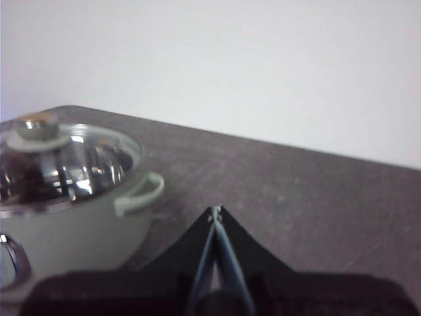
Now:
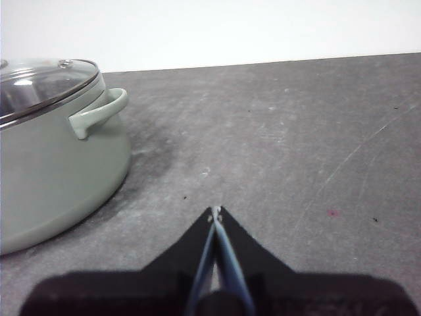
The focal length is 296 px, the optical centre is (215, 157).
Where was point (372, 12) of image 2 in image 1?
[385, 125]
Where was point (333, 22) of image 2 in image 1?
[348, 126]
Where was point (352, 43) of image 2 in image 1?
[363, 147]
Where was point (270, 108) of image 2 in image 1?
[280, 198]
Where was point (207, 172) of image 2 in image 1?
hidden
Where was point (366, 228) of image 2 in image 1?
out of view
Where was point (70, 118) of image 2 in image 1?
[115, 201]
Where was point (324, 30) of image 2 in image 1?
[340, 130]
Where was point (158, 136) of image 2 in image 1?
[175, 203]
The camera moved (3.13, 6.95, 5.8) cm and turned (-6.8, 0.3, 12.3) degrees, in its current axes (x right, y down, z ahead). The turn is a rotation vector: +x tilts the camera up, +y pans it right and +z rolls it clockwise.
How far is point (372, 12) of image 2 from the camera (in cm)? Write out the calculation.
Match in image 1: (385, 125)
Lens distortion: small
With the camera's turn undone = (385, 125) rotated by (6.8, -0.3, -12.3) degrees = (373, 53)
Shift in y = 53 - 12 = 41 px
Pixels from centre = 53 - 157 = -104 px
Depth = (focal length × move down - pixels from centre × move ahead) / shift = (296 × 6.95 - (-104) × 5.8) / 41 = (2057.2 - (-603.2)) / 41 = 2660.4 / 41 = 64.9 cm
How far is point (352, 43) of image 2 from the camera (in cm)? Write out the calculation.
Match in image 1: (363, 147)
Lens distortion: small
With the camera's turn undone = (363, 147) rotated by (6.8, -0.3, -12.3) degrees = (354, 80)
Shift in y = 80 - 43 = 37 px
Pixels from centre = 80 - 157 = -77 px
Depth = (focal length × move down - pixels from centre × move ahead) / shift = (296 × 6.95 - (-77) × 5.8) / 37 = (2057.2 - (-446.6)) / 37 = 2503.8 / 37 = 67.7 cm
